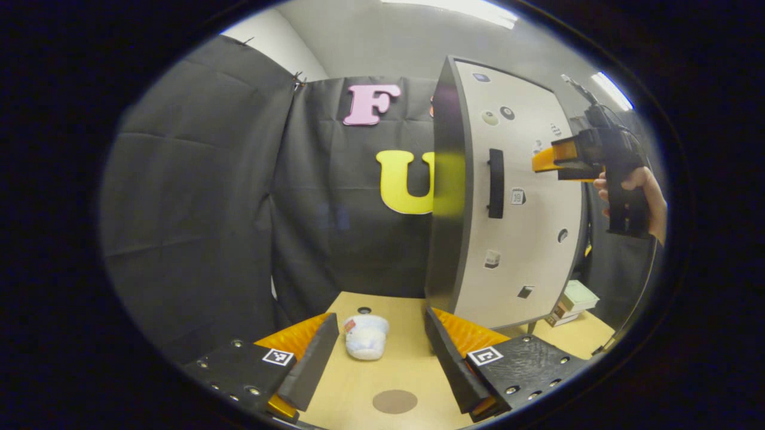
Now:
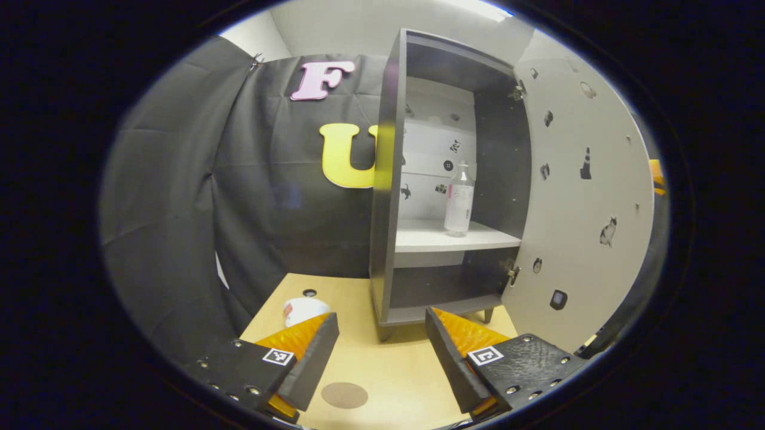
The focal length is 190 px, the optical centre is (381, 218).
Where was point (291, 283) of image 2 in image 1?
[346, 301]
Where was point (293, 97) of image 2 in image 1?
[345, 121]
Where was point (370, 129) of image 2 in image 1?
[424, 156]
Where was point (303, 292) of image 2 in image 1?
[358, 310]
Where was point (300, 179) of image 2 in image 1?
[359, 204]
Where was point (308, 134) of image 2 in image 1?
[365, 160]
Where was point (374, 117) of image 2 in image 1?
[427, 145]
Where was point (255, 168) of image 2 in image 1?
[314, 192]
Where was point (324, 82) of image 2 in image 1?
[374, 107]
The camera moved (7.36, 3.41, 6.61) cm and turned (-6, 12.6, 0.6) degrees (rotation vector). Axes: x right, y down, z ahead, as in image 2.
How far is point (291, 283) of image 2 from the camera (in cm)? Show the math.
Match in image 1: (346, 301)
Lens distortion: too large to triangulate
Depth ≈ 87.6 cm
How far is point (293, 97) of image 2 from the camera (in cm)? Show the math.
Match in image 1: (345, 121)
Lens distortion: too large to triangulate
Depth ≈ 77.8 cm
